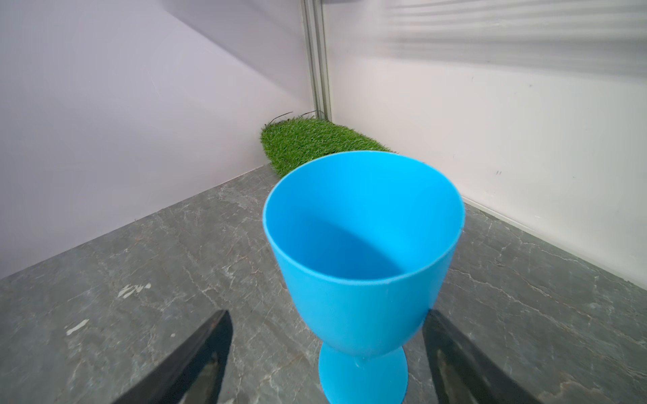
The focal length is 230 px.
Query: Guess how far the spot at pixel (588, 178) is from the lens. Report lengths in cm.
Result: approximately 23.8 cm
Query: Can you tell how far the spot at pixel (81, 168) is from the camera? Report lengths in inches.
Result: approximately 14.0 in
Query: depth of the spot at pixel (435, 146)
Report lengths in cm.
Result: approximately 36.9 cm
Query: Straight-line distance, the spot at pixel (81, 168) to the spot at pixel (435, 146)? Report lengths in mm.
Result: approximately 565 mm
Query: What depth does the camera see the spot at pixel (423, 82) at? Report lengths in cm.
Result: approximately 35.0 cm
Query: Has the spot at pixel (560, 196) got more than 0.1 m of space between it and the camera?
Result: yes
